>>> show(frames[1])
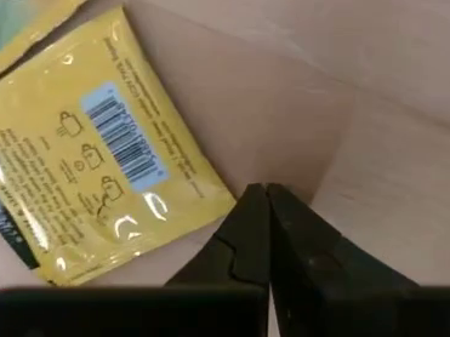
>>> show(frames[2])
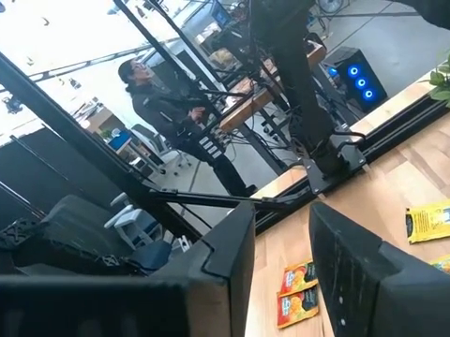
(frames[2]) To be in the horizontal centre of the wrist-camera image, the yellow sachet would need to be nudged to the left.
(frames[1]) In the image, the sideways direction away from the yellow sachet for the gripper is right.
